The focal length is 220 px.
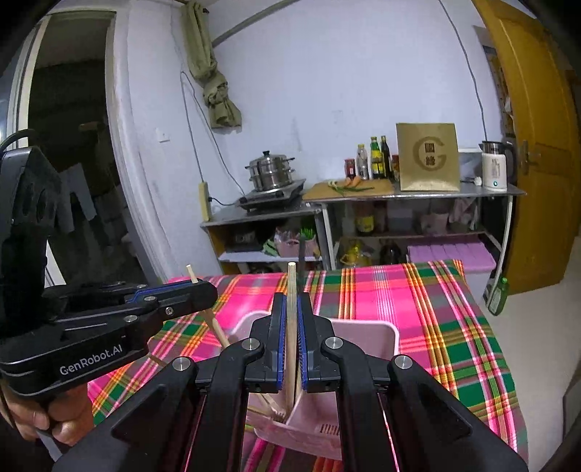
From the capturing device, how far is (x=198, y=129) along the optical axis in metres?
1.22

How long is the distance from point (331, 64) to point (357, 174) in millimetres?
760

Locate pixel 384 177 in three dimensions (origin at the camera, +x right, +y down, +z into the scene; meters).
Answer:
(0.573, -0.402, 1.227)

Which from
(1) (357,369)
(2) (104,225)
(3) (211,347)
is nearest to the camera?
(1) (357,369)

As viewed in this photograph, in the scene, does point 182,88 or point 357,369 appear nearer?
point 357,369

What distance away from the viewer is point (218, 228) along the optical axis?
1.37m

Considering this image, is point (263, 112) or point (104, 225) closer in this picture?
point (263, 112)

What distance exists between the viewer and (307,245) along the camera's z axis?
45.68 inches

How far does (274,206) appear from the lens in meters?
1.15

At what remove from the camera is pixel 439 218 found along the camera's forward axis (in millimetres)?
1125

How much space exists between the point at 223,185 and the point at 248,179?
8.39 inches

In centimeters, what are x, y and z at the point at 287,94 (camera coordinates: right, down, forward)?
(-1.5, -98.2, 124.1)

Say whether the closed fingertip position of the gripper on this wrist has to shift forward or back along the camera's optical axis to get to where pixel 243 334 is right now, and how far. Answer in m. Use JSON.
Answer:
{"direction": "forward", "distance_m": 0.076}

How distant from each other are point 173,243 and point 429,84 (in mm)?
1800

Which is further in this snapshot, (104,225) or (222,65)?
(104,225)

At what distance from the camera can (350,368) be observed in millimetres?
66

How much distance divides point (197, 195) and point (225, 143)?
51.3cm

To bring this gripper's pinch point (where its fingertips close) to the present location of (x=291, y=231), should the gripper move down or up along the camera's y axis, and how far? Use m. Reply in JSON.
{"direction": "up", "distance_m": 0.102}

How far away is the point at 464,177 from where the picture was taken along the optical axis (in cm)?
91.7

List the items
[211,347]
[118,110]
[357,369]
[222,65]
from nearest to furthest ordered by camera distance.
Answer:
[357,369]
[211,347]
[118,110]
[222,65]

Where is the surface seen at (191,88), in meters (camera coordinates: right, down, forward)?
(-0.644, -1.022, 1.107)

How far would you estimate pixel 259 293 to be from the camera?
490 millimetres

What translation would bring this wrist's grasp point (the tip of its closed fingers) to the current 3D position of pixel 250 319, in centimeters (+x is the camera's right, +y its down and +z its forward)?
(-4.1, 4.1, 8.9)

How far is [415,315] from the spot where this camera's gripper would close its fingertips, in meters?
0.30

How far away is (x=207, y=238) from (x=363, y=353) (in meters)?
1.39

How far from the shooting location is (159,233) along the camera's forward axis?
1.05 meters

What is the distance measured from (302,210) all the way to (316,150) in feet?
1.79
